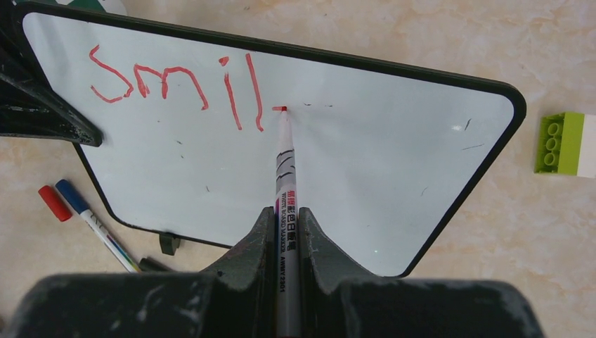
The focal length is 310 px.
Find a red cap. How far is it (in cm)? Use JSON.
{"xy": [58, 208], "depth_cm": 32.5}
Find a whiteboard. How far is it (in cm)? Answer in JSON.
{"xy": [402, 136], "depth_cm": 19.0}
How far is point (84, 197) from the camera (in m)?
0.333
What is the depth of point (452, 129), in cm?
18.0
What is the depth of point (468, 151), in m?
0.188
